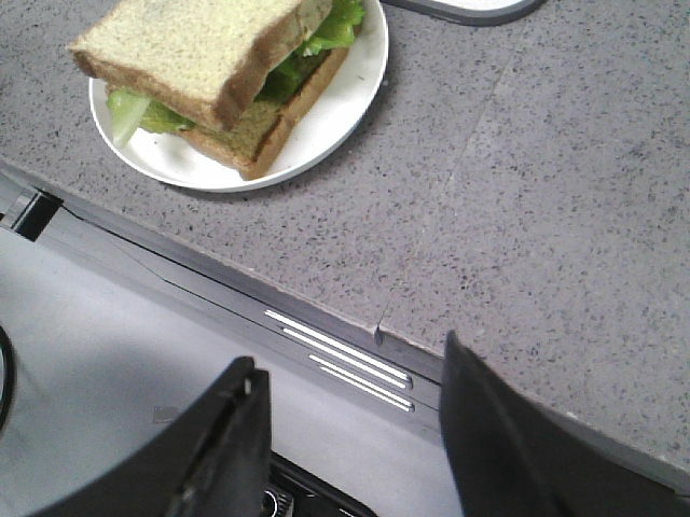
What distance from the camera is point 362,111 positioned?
0.966ft

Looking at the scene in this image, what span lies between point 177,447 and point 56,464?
4.272ft

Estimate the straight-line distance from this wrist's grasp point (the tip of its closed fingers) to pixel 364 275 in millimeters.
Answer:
165

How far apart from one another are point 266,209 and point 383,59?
0.109m

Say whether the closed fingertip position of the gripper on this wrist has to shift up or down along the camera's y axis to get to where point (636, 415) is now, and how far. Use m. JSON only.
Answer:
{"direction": "down", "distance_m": 0.044}

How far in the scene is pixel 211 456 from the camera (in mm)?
77

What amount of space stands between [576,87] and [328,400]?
3.057ft

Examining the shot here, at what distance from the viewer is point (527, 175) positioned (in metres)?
0.291

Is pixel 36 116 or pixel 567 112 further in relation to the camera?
pixel 36 116

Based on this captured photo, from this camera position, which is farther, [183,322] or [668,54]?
[183,322]

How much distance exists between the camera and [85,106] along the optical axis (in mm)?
351

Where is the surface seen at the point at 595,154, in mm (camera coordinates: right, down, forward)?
(138, -50, 290)

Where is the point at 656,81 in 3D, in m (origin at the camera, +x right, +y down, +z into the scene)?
(0.177, -0.093, 0.302)

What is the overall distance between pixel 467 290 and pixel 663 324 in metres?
0.090

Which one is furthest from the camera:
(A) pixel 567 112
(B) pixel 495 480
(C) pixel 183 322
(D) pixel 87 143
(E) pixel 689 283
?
(C) pixel 183 322

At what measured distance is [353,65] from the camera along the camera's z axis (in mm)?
330

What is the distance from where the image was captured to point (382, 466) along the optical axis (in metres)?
1.068

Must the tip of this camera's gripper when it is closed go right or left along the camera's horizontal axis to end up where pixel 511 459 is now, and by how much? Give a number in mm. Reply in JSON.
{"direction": "right", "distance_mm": 21}

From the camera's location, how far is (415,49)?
0.334m

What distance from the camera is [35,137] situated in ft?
1.136

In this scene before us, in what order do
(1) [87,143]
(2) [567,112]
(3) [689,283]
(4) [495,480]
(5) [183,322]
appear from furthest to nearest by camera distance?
1. (5) [183,322]
2. (1) [87,143]
3. (2) [567,112]
4. (3) [689,283]
5. (4) [495,480]

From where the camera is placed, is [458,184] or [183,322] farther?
[183,322]

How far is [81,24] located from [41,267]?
1.126m

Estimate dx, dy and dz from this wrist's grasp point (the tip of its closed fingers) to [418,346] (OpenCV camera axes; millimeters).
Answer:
(35, 18, 147)

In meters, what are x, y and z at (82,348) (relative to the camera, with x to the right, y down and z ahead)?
(-0.603, 0.238, 1.245)

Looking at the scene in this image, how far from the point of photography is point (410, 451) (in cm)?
106.9

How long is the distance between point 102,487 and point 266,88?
0.860ft
